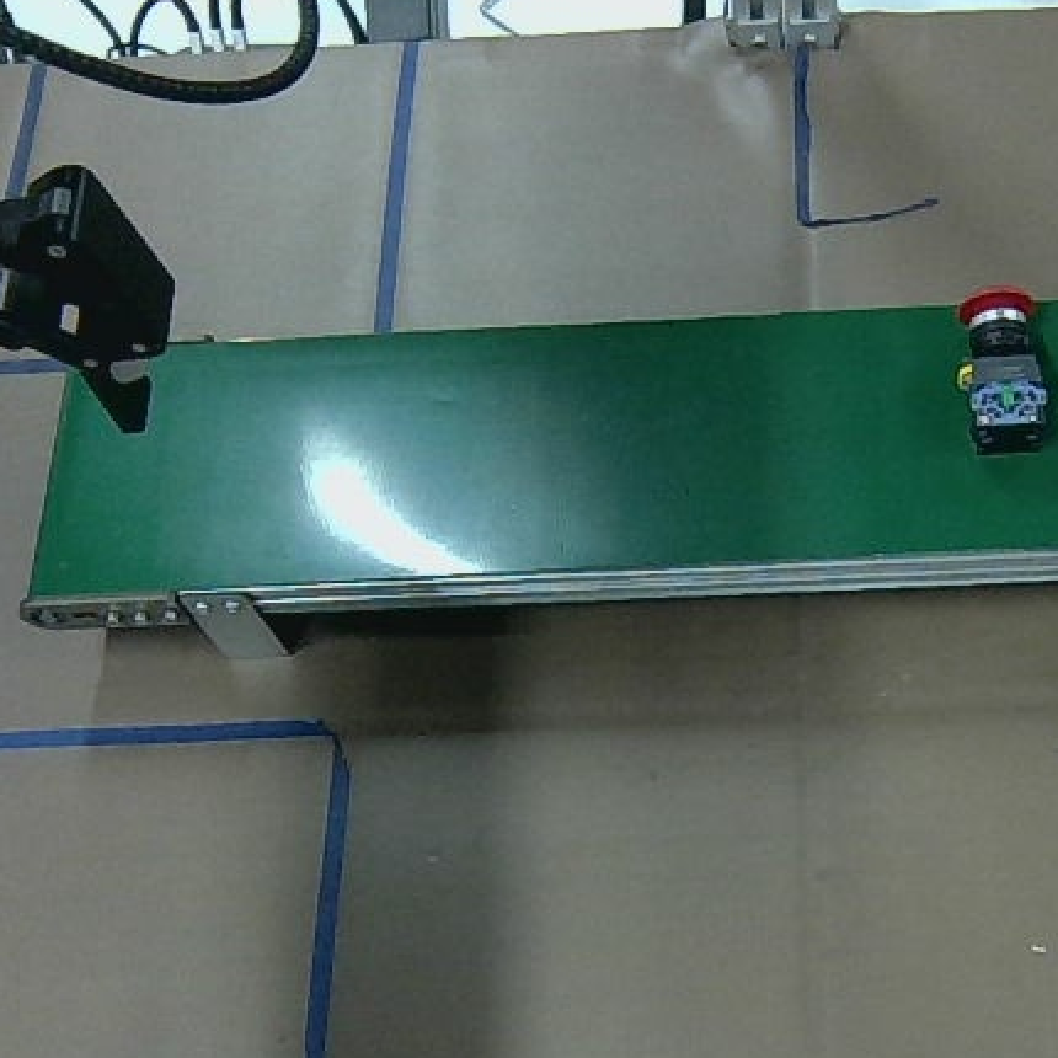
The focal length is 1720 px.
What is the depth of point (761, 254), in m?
1.005
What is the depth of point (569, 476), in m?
0.871
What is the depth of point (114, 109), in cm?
108.3
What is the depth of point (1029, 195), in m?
1.015
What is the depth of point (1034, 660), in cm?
89.2
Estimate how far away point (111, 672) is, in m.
0.915
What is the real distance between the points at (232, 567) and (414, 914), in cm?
19.7
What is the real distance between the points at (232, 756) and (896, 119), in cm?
54.6
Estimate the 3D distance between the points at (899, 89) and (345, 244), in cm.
34.9
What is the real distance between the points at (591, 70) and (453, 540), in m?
0.392
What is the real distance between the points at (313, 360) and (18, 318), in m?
0.397
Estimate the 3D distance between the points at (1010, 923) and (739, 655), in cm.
20.0
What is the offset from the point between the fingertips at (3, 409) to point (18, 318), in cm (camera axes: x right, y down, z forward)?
3.5, -1.4, -6.9
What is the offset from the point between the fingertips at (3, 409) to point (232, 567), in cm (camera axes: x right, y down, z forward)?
-0.9, 2.7, 27.4
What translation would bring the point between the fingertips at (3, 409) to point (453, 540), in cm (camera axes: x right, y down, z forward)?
10.3, 1.4, 27.2
